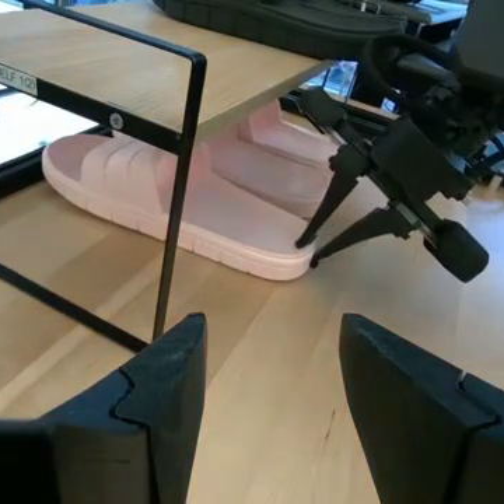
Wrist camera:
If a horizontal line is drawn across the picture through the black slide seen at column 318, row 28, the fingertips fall below it.
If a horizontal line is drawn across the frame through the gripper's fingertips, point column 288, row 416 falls below it.
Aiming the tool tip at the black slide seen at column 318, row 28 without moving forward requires 7 centimetres right and 10 centimetres up.
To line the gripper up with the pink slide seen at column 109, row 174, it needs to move 11 centimetres left.
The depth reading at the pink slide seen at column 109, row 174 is 39 centimetres.
